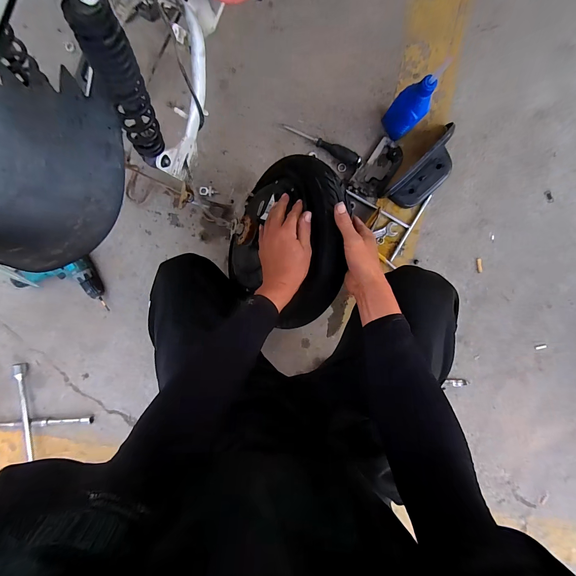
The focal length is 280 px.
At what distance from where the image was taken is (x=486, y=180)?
68.9cm

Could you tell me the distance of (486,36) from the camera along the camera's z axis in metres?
0.64

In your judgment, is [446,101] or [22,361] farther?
[22,361]

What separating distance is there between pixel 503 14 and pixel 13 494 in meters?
1.09

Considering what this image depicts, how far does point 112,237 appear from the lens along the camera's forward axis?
727mm

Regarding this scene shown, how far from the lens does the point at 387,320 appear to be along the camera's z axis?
388mm

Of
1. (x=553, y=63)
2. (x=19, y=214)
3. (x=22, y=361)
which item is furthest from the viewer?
(x=22, y=361)

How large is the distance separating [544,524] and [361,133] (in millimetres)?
1210

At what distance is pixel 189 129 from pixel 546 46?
2.653 feet

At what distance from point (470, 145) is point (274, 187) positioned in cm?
49.9

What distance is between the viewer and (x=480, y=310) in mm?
739

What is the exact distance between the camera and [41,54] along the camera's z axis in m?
0.36

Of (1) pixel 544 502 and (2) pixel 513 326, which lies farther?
(1) pixel 544 502

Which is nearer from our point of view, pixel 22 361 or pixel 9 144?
pixel 9 144

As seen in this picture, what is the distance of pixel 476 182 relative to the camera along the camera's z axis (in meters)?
0.69

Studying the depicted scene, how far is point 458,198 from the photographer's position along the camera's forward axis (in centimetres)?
70.0

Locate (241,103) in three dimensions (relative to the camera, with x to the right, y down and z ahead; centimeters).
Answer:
(-11.2, -44.9, 69.1)

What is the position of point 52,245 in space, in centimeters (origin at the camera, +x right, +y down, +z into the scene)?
(-29.0, -5.2, 35.0)

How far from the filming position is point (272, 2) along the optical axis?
662 mm

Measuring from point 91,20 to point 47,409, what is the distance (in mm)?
908

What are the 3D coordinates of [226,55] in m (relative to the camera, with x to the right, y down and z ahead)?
(-0.144, -0.542, 0.662)

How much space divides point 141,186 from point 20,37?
0.39 metres

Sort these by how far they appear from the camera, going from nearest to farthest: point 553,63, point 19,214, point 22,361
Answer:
1. point 19,214
2. point 553,63
3. point 22,361
